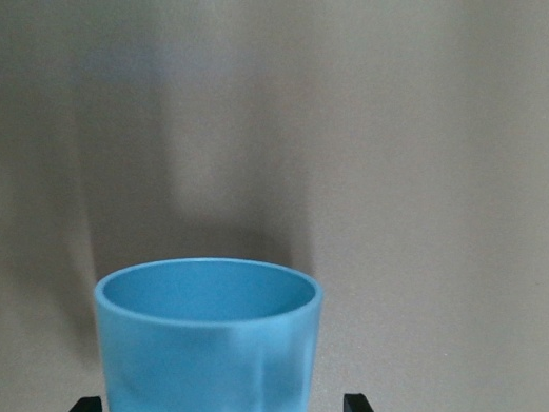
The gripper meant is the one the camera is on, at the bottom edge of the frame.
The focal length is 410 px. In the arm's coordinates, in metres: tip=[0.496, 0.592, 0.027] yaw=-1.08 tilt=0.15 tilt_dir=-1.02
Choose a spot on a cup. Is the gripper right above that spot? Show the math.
Cup: pixel (208, 339)
Spot straight below the gripper: (224, 402)
Offset right in the picture ≈ -0.007 m
Offset up in the picture ≈ 0.040 m
Picture right, in the arm's axes = (cos(yaw), sin(yaw)) = (cos(-1.08), sin(-1.08)) = (0.471, -0.882)
Picture up, in the arm's axes = (-sin(yaw), cos(yaw)) = (0.882, 0.471)
Move = offset right · picture right + offset up · picture up = -0.007 · (0.471, -0.882) + 0.040 · (0.882, 0.471) = (0.032, 0.025) m
Target = tip + move = (0.496, 0.592) + (0.032, 0.025) = (0.528, 0.617) m
Distance to move = √(0.032² + 0.025²) = 0.041 m
Lined up (within 0.02 m)? 0.041 ≥ 0.02, so no
